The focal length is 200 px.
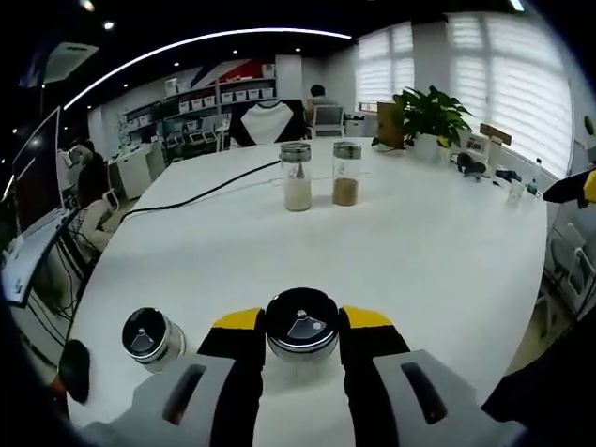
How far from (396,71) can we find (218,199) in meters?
3.441

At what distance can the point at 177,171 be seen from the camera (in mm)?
729

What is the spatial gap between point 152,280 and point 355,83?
15.058ft

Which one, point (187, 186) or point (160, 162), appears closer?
point (187, 186)

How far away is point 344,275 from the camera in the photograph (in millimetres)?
242

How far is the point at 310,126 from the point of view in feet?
8.282

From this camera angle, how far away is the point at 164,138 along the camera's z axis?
267.1cm

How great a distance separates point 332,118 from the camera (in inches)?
96.43

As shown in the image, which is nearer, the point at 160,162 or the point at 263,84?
the point at 160,162

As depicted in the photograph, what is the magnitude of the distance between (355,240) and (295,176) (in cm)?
15.3

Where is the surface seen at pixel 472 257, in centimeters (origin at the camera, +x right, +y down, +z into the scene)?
(29.6, 5.9, 23.4)

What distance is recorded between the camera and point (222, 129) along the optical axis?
2.811m

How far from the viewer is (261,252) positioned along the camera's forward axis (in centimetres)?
28.8

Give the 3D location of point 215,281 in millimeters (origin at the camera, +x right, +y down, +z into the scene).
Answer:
(-110, 77, 239)

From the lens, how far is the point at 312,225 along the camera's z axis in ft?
1.119

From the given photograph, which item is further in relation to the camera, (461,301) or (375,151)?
(375,151)

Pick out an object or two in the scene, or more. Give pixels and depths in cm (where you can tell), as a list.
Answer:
- seasoning bottle (299,330): 9.8 cm
- black cable (190,201)
- potted plant (429,112): 60.5 cm
- white table (420,254): 26.0 cm

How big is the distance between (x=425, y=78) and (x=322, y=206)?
2.925m
